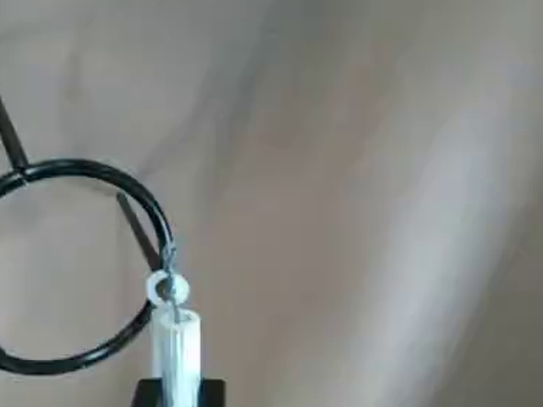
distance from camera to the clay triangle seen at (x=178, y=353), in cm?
It's about 14.4cm away.
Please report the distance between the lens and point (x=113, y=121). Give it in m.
0.303m or so.
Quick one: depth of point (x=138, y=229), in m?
The camera is 0.331m from point (x=138, y=229).
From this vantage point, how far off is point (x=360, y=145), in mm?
The camera is 413mm from point (x=360, y=145).
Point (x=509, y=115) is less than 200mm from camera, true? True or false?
False.
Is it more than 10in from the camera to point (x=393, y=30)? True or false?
True.
